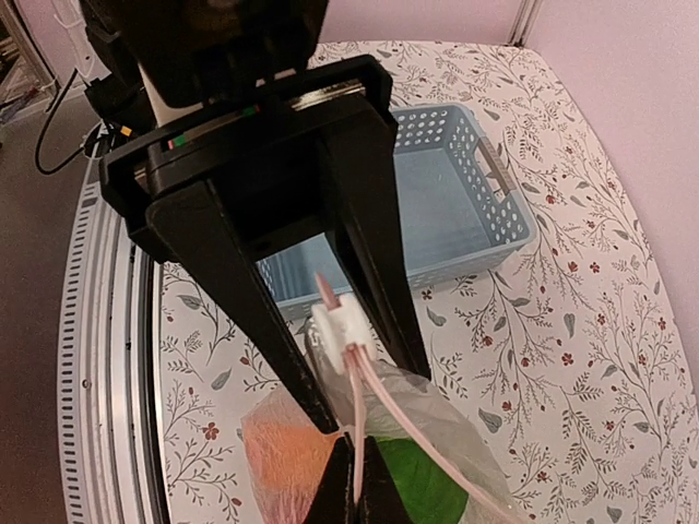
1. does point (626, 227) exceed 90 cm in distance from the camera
no
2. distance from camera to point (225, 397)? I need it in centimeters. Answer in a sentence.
The scene depth at point (225, 397) is 35.9 cm.
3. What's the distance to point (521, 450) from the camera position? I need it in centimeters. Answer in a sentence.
The estimated depth of point (521, 450) from the camera is 34.1 cm.
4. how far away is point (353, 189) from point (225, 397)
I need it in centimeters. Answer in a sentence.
The real-world distance between point (225, 397) and point (353, 189) is approximately 33.3 cm.
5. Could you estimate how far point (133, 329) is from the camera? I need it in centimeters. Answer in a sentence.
Seen from the camera, point (133, 329) lies at a depth of 38.3 cm.
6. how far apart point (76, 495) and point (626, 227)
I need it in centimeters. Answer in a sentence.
The real-world distance between point (76, 495) and point (626, 227) is approximately 83.5 cm.
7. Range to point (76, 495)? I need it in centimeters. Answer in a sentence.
Point (76, 495) has a depth from the camera of 29.0 cm.
